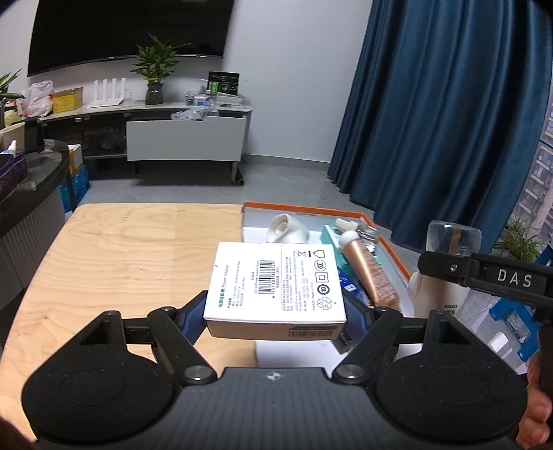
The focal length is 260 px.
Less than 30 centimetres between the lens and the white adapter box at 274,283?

yes

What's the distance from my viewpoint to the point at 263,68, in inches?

55.9

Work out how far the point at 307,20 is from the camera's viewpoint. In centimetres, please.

124.5

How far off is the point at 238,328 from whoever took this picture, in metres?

0.124

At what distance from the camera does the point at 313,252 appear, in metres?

0.149

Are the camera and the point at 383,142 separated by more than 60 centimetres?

yes

